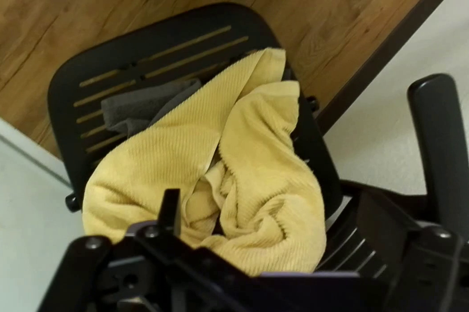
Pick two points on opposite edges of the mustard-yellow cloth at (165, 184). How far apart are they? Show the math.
Physical size ≈ 37.5 cm
Edge pixels: (82, 202), (299, 157)
Size in pixels = √((299 − 82)² + (202 − 157)²) = 222 px
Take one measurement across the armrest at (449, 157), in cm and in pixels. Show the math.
Physical size ≈ 5.5 cm
Edge pixels: (422, 162), (468, 155)
Size in pixels = √((468 − 422)² + (162 − 155)²) = 47 px
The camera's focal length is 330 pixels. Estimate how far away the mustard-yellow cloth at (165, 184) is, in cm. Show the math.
Distance from the camera = focal length × physical size ÷ size in pixels = 330 × 37.5 ÷ 222 = 55.7 cm
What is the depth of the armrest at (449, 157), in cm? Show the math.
Distance from the camera = focal length × physical size ÷ size in pixels = 330 × 5.5 ÷ 47 = 38.6 cm
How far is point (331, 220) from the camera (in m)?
0.634
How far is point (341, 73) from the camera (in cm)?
115.5
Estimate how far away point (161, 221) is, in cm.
12.7
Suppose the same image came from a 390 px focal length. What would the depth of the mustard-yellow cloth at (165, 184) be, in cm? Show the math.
Distance from the camera = focal length × physical size ÷ size in pixels = 390 × 37.5 ÷ 222 = 65.9 cm
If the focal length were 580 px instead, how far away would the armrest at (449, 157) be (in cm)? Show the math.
Distance from the camera = focal length × physical size ÷ size in pixels = 580 × 5.5 ÷ 47 = 67.9 cm
